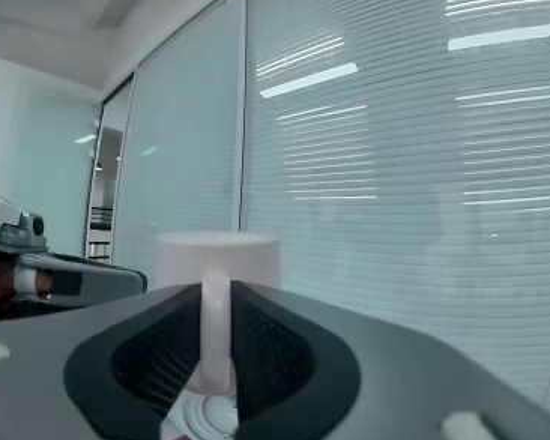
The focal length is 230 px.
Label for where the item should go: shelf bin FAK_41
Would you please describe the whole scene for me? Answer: The view is from a gripper with black, textured fingers reaching towards something pale on a grey surface. Behind it are tall panels with fine horizontal lines and bright reflections of lights. Part of some grey and black equipment is visible at the left edge.
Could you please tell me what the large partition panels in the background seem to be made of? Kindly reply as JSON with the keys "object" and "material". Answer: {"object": "partition panels", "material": "glass"}
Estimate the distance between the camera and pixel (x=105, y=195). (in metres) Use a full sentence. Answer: From the viewpoint of this photo, pixel (x=105, y=195) is 2.248 metres away.
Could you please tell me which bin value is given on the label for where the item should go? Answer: FAK_41
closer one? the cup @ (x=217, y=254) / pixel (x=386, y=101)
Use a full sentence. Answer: From the camera's viewpoint, the closer of the cup @ (x=217, y=254) and pixel (x=386, y=101) is the cup @ (x=217, y=254).
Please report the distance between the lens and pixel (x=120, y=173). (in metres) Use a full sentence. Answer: The range from the camera to pixel (x=120, y=173) is 1.483 metres.
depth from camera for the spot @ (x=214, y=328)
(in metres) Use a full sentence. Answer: In camera coordinates, the spot @ (x=214, y=328) has a depth of 0.106 metres.
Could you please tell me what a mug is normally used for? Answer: A mug is normally used for drinking beverages such as coffee or tea.
